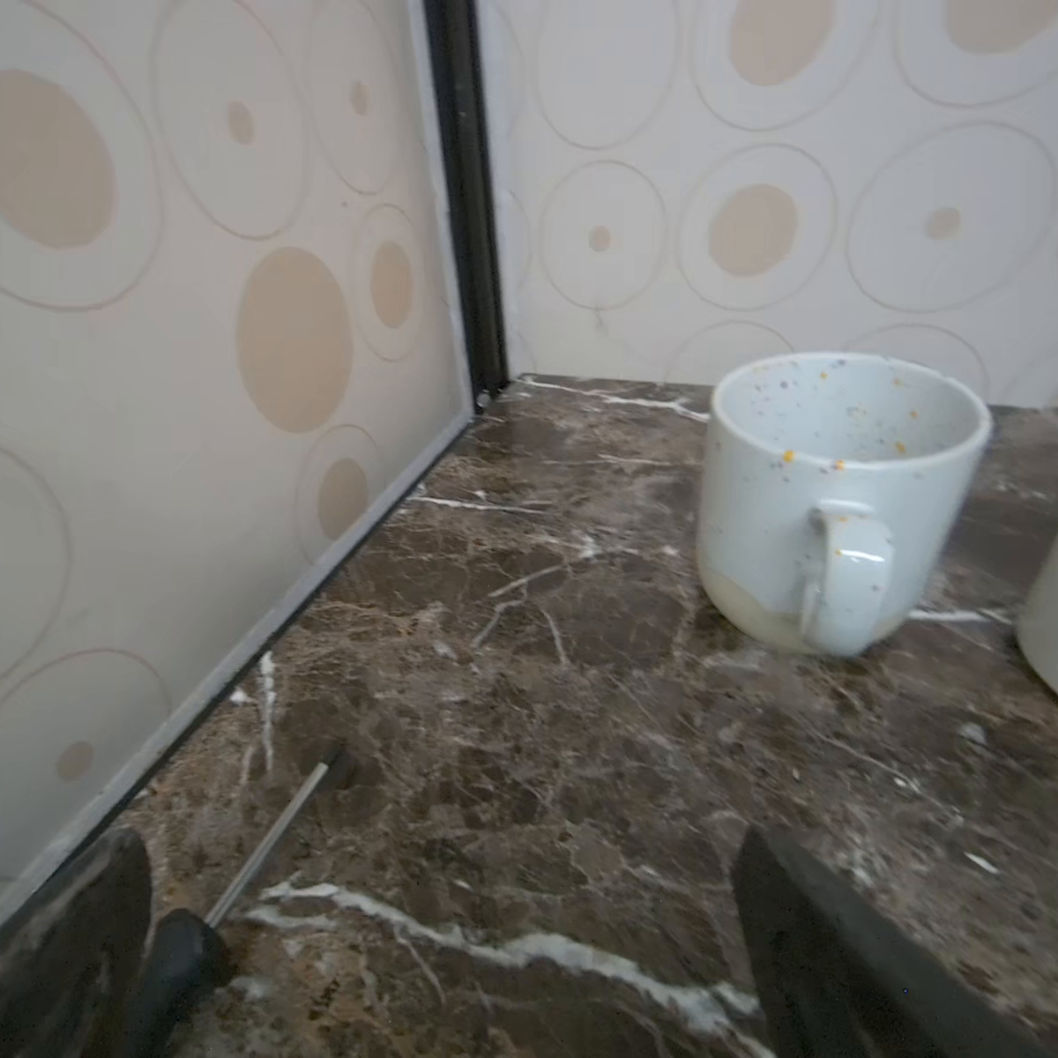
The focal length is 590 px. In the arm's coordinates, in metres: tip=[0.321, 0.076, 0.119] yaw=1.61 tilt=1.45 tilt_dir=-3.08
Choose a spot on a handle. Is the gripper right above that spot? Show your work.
Handle: pixel (851, 582)
Spot straight below the gripper: below the image
Error right in the image ≈ 0.121 m
Error up in the image ≈ 0.089 m
Image right, in the arm's axes = (cos(yaw), sin(yaw)) = (cos(1.61), sin(1.61)) = (-0.039, 0.999)
Image up, in the arm's axes = (-sin(yaw), cos(yaw)) = (-0.999, -0.039)
Move = error right × image right + error up × image up = 0.121 × (-0.039, 0.999) + 0.089 × (-0.999, -0.039) = (-0.094, 0.117) m
Target = tip + move = (0.321, 0.076) + (-0.094, 0.117) = (0.227, 0.193) m
Distance to move = √((-0.094)² + 0.117²) = 0.150 m
Lined up (within 0.02 m)? 0.150 ≥ 0.02, so no
